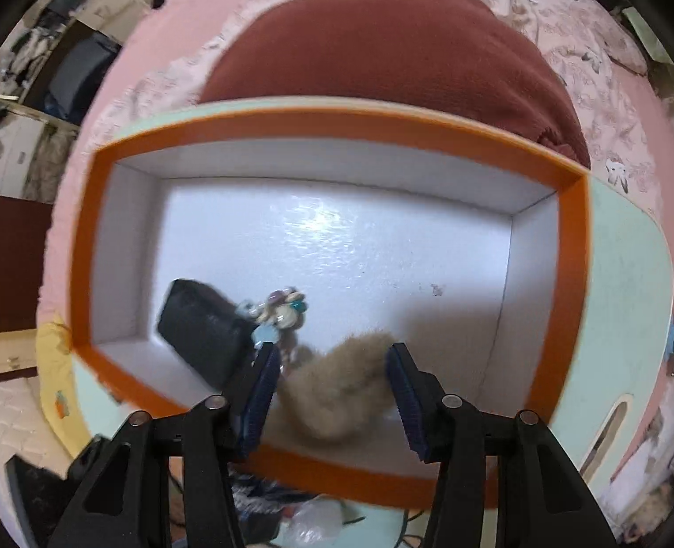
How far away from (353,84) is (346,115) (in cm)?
8.6

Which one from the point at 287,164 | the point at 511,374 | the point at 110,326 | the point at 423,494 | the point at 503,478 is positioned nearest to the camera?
the point at 503,478

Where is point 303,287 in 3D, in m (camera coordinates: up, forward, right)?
(-0.007, 0.141, -0.018)

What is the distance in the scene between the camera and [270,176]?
144 mm

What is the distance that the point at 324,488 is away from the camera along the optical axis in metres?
0.079

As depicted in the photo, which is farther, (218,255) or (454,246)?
(218,255)

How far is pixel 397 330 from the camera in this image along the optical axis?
0.131 m

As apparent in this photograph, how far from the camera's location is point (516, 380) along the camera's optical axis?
0.091 meters

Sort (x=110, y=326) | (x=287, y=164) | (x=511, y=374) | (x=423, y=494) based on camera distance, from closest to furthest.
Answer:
(x=423, y=494)
(x=511, y=374)
(x=287, y=164)
(x=110, y=326)

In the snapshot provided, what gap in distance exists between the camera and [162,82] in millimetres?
237

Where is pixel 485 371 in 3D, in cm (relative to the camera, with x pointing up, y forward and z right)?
(-5.1, 12.2, 7.9)

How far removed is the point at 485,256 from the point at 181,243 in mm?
182

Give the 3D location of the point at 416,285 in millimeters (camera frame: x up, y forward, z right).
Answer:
(-5, 130, 39)

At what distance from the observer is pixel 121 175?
0.442ft

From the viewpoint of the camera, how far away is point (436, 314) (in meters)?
0.127

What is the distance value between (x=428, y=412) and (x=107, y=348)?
19.8 centimetres

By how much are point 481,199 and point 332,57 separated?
12.3 cm

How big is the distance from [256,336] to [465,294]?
0.106m

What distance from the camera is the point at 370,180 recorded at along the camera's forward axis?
0.417ft

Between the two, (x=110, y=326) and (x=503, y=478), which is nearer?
(x=503, y=478)

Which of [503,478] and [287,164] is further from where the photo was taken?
[287,164]

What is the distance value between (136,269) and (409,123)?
201 mm

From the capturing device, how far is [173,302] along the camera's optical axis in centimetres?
13.1
